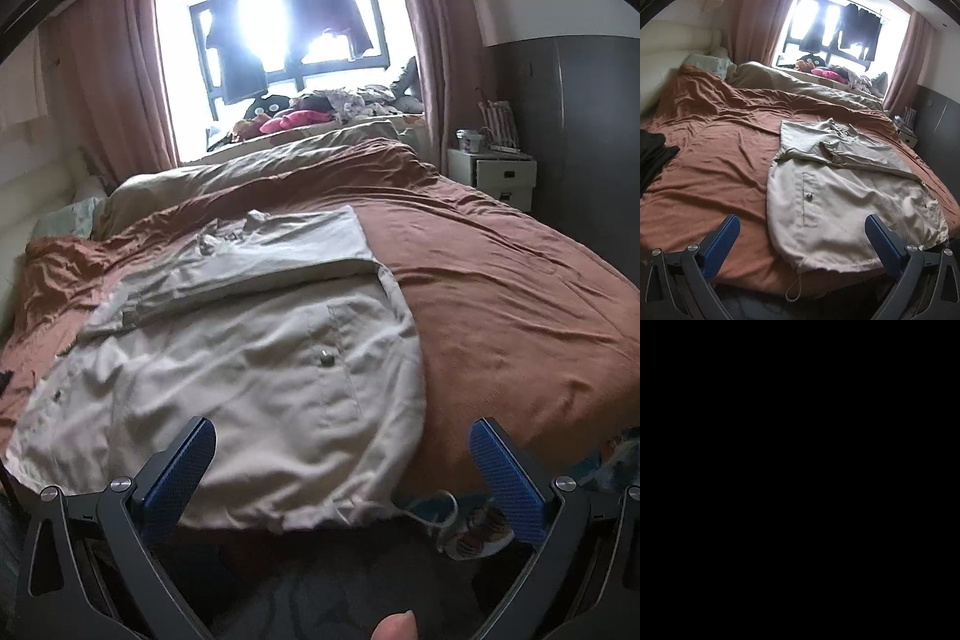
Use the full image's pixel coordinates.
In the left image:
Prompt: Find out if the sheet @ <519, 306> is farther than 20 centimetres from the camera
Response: yes

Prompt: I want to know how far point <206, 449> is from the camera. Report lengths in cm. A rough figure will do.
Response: 10 centimetres

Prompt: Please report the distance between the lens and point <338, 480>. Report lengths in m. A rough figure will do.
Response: 0.21 metres

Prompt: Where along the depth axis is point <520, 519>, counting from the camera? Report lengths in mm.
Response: 56 millimetres

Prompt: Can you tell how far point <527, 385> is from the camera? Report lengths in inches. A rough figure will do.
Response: 10 inches

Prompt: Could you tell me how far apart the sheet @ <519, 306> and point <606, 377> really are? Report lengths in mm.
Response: 152 millimetres

